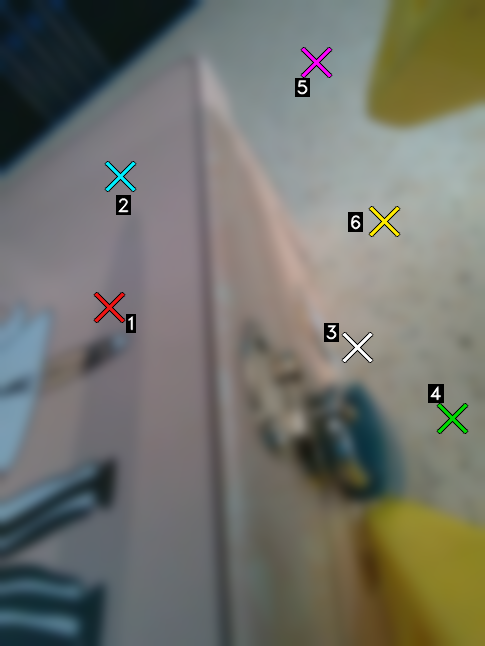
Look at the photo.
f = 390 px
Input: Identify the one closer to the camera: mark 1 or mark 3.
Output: Mark 1.
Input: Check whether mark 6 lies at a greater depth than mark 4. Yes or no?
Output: Yes.
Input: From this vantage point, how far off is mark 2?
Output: 113 millimeters.
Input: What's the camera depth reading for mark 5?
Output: 258 millimeters.
